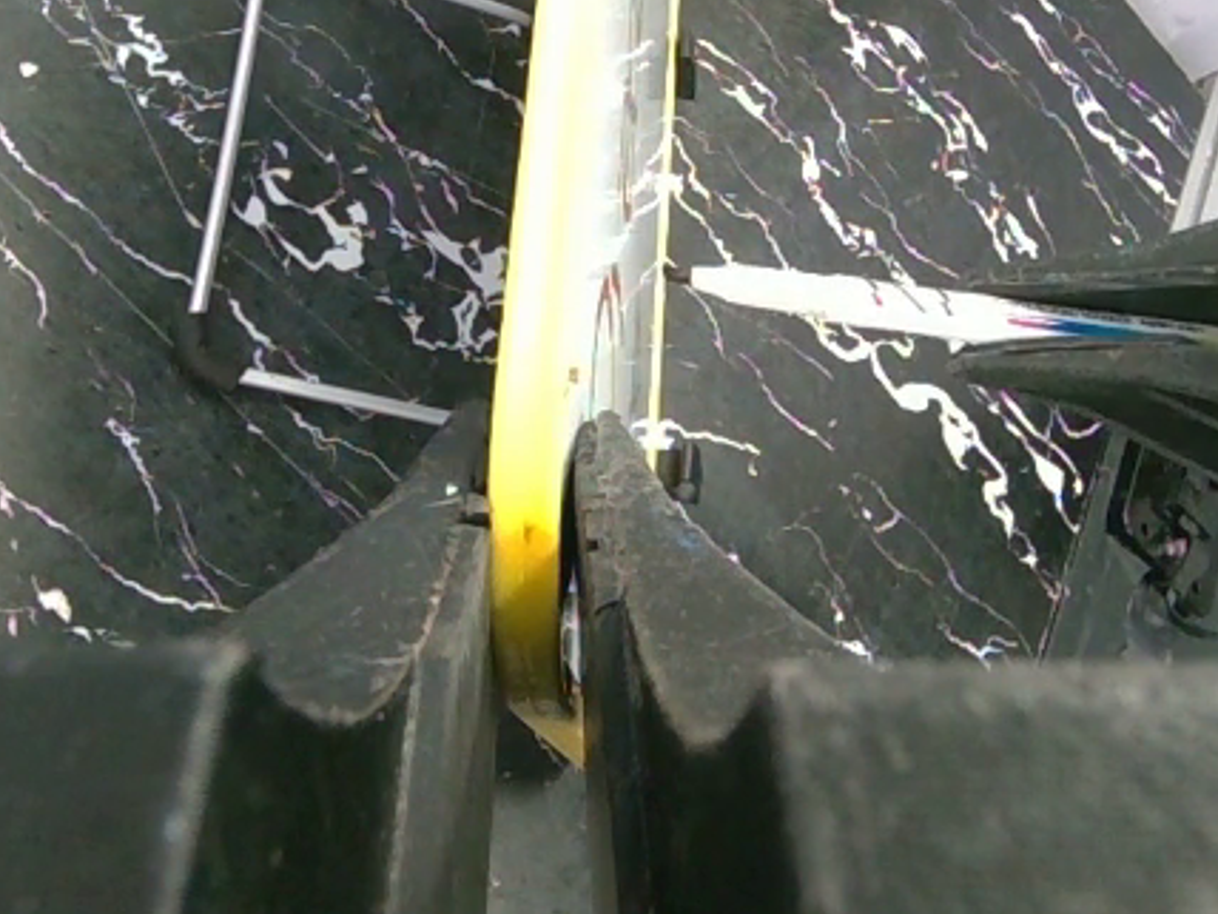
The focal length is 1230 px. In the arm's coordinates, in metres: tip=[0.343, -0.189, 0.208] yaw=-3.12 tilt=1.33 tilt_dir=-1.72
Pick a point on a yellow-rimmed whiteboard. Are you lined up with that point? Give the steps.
Yellow-rimmed whiteboard: at (587, 217)
Going straight down, the gripper lands at: (91, 621)
Gap right in the image ~ -0.013 m (measured in the arm's xy plane; from this camera angle, the point appears right of the landing spot)
Gap up in the image ~ 0.013 m
Image right, in the arm's axes = (cos(yaw), sin(yaw)) = (cos(-3.12), sin(-3.12)) = (-1.000, -0.022)
Image up, in the arm's axes = (-sin(yaw), cos(yaw)) = (0.022, -1.000)
Move = gap right * image right + gap up * image up = -0.013 * (-1.000, -0.022) + 0.013 * (0.022, -1.000) = (0.013, -0.013) m
New position = tip + move = (0.343, -0.189) + (0.013, -0.013) = (0.356, -0.202) m
Distance to move = sqrt(0.013**2 + (-0.013)**2) = 0.018 m
Lined up (within 0.02 m)? 0.018 < 0.02, so yes
